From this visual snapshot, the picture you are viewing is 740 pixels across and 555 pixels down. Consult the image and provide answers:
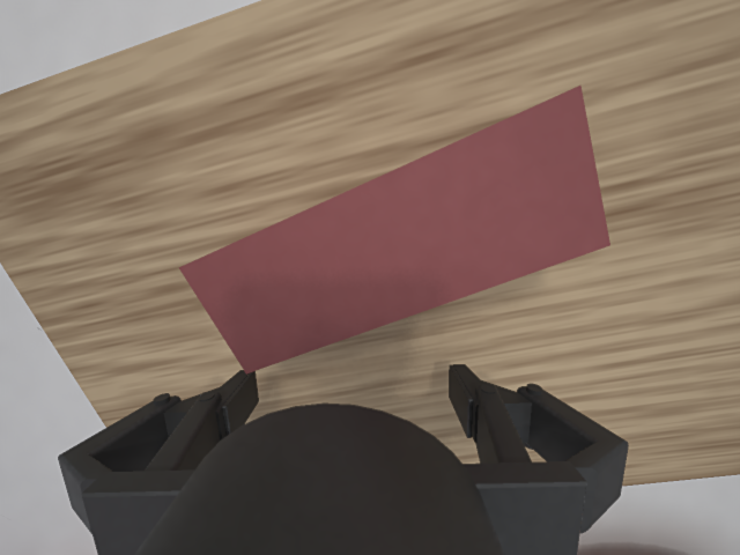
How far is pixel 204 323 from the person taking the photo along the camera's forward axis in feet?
0.441

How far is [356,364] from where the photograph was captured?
0.447ft

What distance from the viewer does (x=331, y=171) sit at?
0.360 feet

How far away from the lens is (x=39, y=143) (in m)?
0.113

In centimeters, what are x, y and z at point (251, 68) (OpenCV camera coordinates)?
(-4.3, -7.6, 10.1)

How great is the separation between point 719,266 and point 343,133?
159 mm

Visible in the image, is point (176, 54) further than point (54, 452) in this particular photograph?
No

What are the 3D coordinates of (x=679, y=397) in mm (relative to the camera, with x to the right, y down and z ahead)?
(146, 56, 131)

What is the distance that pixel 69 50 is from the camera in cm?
10.3

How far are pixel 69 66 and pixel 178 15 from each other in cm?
4.8

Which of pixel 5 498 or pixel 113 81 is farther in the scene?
pixel 5 498

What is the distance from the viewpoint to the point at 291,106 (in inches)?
4.08

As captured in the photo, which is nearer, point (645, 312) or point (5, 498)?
point (645, 312)

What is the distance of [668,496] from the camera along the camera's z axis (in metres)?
0.150

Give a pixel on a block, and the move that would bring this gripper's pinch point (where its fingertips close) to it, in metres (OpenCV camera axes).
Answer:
(412, 238), offset (0.020, -0.055, -0.033)

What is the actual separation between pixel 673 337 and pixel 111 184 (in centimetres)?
25.1

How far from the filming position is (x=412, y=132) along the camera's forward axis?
0.104 m

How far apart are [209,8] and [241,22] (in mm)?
12
